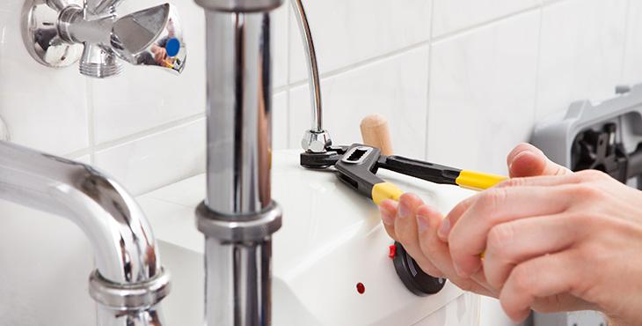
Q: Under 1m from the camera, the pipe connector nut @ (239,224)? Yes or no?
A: Yes.
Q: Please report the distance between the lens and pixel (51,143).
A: 110.3cm, roughly.
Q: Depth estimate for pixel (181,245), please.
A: 107.8cm or so.
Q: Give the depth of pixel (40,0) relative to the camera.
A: 106.0cm or so.
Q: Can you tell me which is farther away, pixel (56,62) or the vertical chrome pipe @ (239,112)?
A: Pixel (56,62) is deeper.
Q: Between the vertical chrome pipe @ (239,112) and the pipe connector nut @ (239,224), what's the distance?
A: 5.9cm or so.
